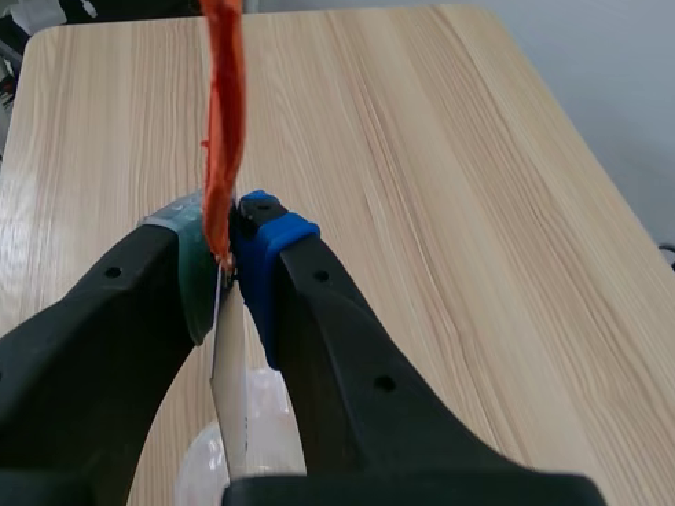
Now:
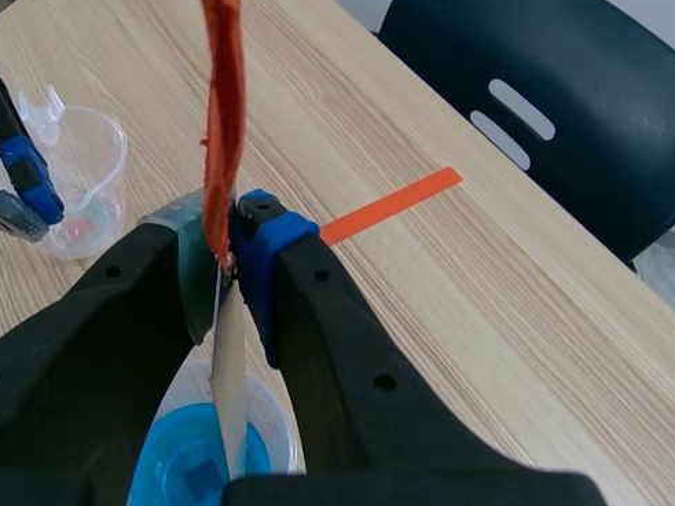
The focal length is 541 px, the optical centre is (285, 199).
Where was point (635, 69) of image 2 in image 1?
out of view
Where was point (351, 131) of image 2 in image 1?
[642, 468]
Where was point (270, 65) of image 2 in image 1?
[540, 316]
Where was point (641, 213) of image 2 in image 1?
out of view
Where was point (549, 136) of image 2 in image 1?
out of view
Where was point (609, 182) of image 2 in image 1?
out of view
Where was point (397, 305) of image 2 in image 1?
out of view
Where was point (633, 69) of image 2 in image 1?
out of view
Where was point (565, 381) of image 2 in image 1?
out of view
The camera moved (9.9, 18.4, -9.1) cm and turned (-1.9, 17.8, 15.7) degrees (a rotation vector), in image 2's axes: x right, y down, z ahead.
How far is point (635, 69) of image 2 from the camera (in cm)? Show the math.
Match in image 1: out of view, so can't triangulate
Estimated depth ≈ 54.9 cm
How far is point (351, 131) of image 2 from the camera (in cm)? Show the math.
Match in image 1: (642, 468)
Lens distortion: too large to triangulate
Estimated depth ≈ 53.2 cm
